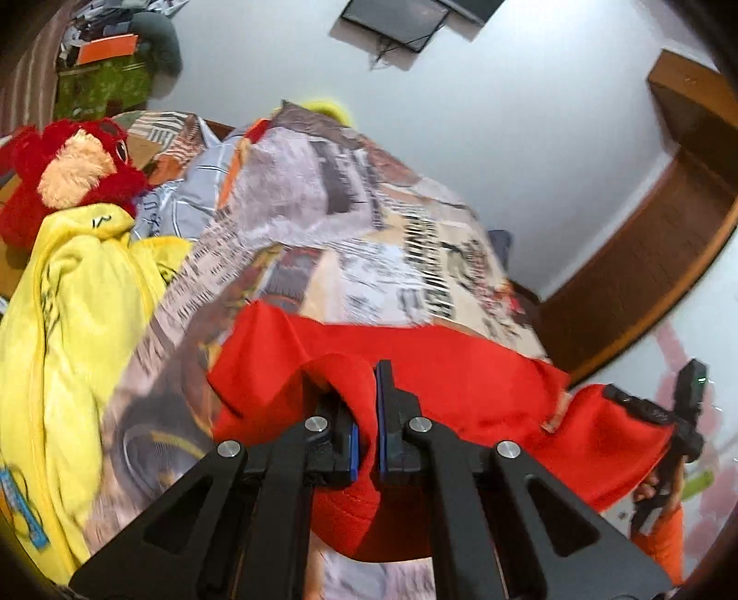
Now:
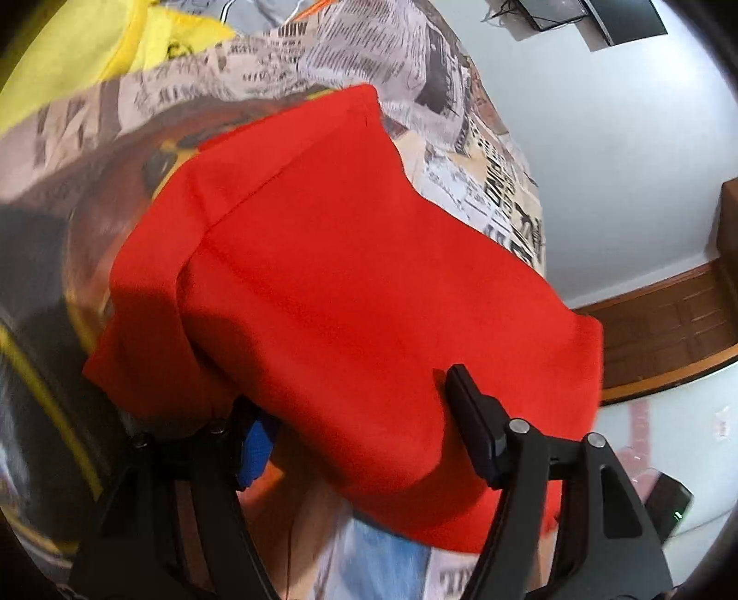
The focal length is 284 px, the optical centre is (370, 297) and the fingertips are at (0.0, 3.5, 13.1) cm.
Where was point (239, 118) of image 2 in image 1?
[224, 310]
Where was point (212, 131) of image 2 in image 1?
[215, 329]
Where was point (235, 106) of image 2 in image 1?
[218, 303]
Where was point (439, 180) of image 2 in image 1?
[355, 278]
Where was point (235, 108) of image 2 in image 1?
[218, 305]
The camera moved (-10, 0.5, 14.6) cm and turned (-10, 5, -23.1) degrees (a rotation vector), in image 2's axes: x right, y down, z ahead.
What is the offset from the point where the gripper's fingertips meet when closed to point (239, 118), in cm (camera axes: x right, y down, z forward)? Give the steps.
Same point in image 1: (224, 310)
Lens distortion: too large to triangulate
Depth by eye ~ 14.6 cm
Right of the camera ~ -8.6 cm
Down from the camera ~ -11.8 cm
From the fingertips = (right, down, depth) - fingertips = (-8.6, -11.8, 14.6) - (0.0, 3.5, 13.1) = (-8.6, -15.3, 1.5) cm
Between the fingers? no
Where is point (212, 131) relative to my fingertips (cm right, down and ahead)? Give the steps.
Same point in image 1: (215, 329)
Lens distortion: too large to triangulate
Depth by eye ~ 12.5 cm
Right of the camera ~ -9.1 cm
Down from the camera ~ -9.6 cm
From the fingertips = (right, down, depth) - fingertips = (-9.1, -9.6, 12.5) - (0.0, 3.5, 13.1) = (-9.1, -13.1, -0.6) cm
Between the fingers? no
